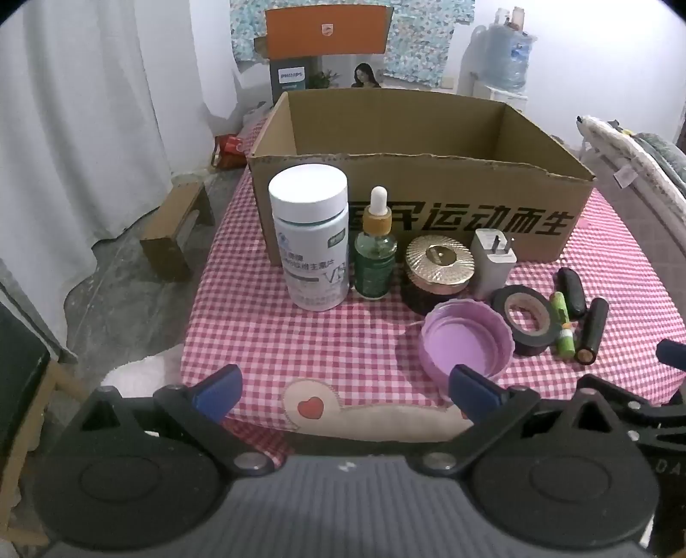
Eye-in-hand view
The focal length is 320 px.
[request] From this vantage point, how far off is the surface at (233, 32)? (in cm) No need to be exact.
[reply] 129 cm.
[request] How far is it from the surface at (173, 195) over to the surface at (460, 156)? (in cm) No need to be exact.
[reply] 93 cm.
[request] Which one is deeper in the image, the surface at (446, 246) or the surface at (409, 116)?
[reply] The surface at (409, 116).
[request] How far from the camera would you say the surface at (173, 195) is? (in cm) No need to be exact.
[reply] 94 cm.
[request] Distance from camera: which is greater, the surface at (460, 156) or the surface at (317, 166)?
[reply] The surface at (460, 156).
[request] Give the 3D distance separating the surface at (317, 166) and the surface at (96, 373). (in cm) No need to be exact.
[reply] 93 cm.
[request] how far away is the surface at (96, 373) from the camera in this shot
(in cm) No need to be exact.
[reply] 69 cm.
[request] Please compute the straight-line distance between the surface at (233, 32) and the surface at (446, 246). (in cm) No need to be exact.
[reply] 191 cm.
